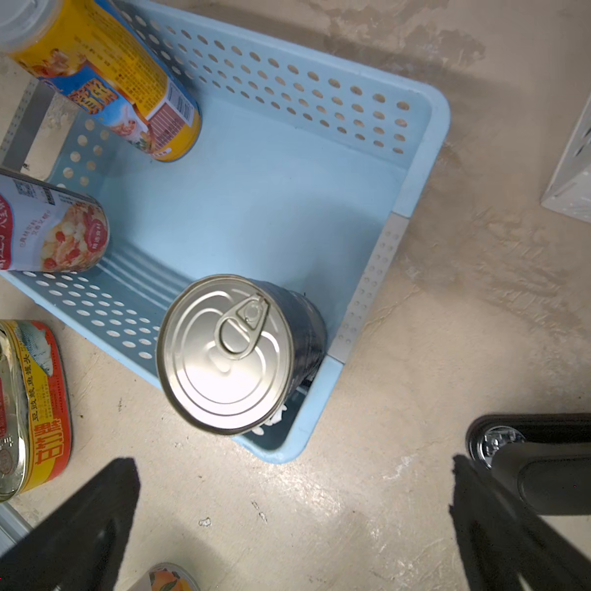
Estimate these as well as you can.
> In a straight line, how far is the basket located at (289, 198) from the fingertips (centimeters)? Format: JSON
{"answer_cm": 22.6}
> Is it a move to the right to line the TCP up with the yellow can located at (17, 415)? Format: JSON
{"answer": false}
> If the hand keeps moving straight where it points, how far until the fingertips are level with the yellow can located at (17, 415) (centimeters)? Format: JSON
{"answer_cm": 14.8}
